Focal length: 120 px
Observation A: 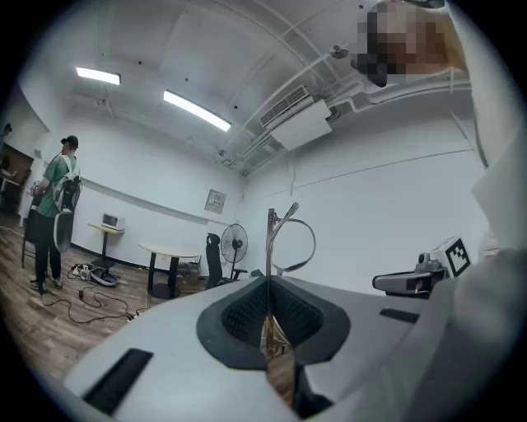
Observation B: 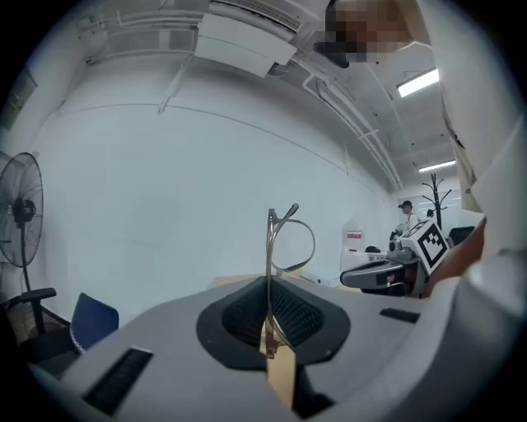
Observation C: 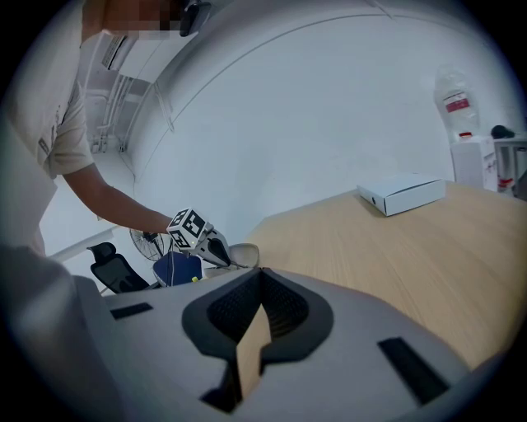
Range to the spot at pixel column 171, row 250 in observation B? 2.3 ft
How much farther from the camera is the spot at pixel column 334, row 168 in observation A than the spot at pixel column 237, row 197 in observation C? 1.8 ft
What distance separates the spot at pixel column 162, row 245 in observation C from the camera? 4.6 ft
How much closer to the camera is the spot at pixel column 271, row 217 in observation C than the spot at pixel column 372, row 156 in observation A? 1.0 ft
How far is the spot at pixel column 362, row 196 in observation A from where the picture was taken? 3.9 ft
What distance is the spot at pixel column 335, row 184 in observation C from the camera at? 2.4 ft
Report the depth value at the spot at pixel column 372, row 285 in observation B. 0.4 ft
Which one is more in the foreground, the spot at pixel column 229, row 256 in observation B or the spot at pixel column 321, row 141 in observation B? the spot at pixel column 229, row 256 in observation B
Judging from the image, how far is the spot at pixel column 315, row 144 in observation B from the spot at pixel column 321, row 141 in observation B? 0.7 ft
